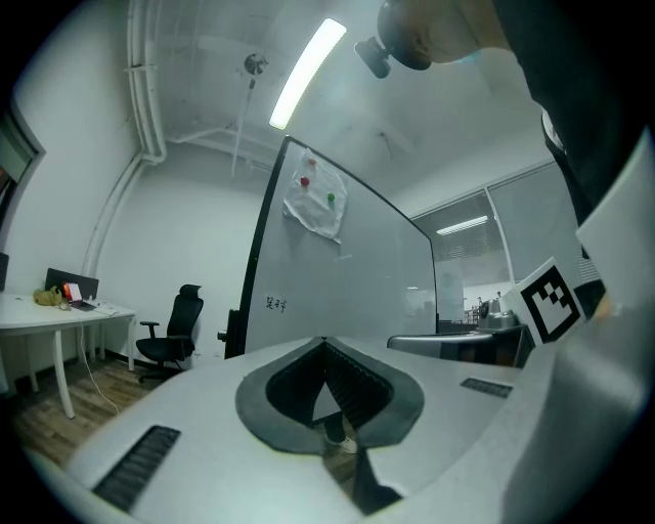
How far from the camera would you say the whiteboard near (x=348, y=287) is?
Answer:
18.4 in
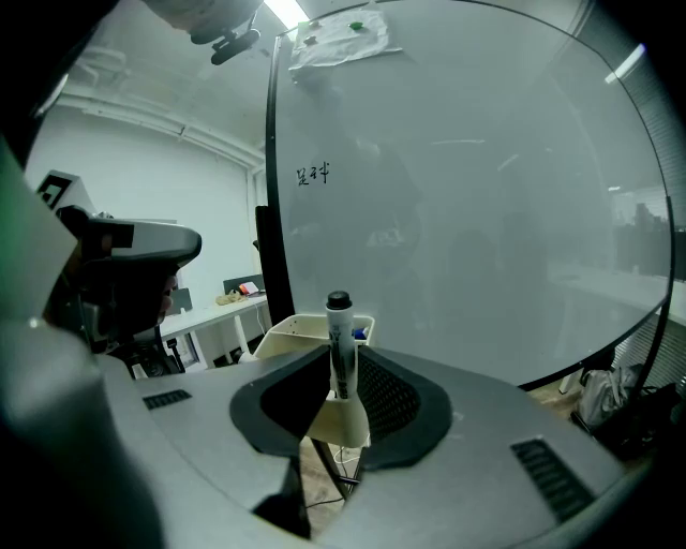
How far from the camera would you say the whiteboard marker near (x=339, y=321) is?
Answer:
3.8 in
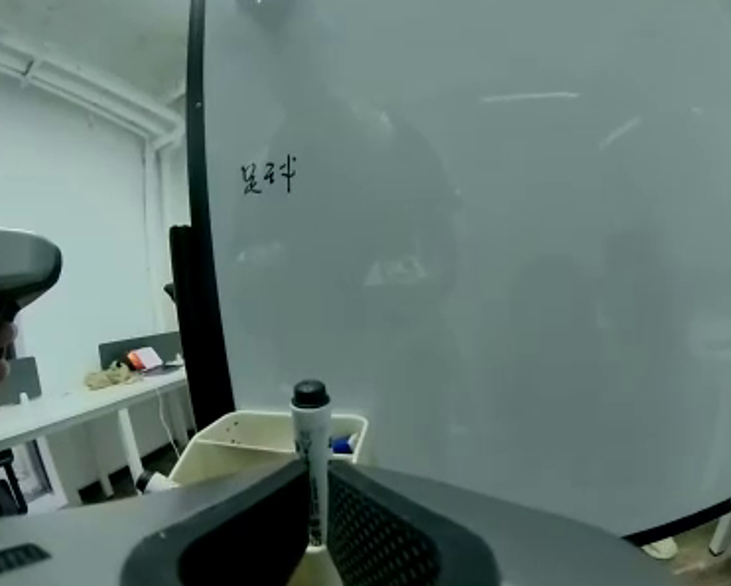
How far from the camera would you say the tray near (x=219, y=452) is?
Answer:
6.7 in
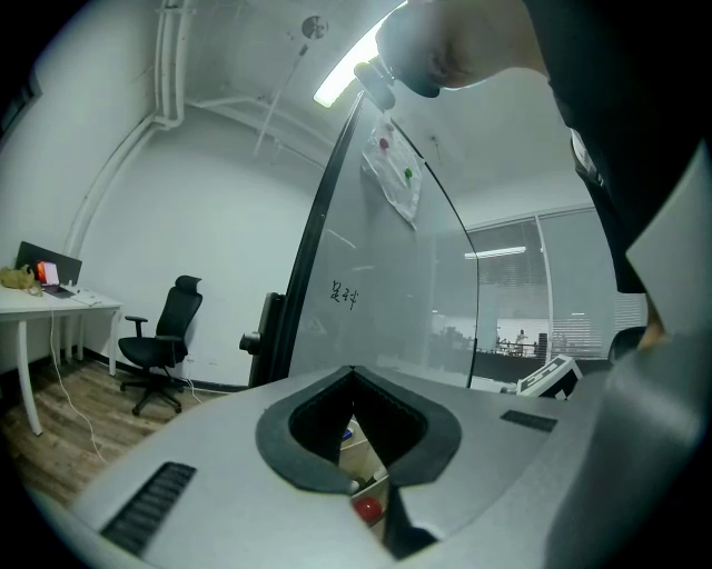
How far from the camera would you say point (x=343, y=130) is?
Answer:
9.7 in
